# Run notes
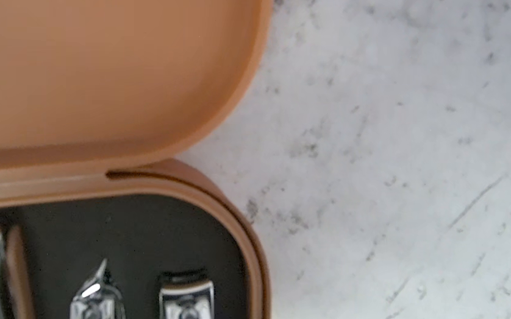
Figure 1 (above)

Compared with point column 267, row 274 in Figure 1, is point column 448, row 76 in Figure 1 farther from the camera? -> yep
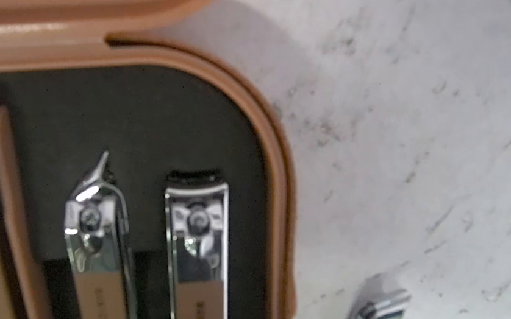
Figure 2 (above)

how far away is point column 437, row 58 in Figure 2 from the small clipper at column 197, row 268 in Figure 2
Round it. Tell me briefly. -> 7cm
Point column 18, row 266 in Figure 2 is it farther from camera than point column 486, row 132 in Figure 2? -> nope
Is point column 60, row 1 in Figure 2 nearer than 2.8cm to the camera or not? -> nope
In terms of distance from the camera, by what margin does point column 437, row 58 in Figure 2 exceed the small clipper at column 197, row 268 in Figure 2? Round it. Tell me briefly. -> It's 2cm farther away.
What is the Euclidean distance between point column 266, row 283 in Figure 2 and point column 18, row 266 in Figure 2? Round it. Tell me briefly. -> Roughly 5cm in a straight line.
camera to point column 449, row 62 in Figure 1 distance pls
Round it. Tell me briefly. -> Its depth is about 12cm.
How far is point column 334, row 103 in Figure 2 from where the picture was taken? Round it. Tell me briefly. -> Approximately 10cm.
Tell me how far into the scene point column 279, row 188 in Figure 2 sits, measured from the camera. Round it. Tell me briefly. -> 8cm, roughly.
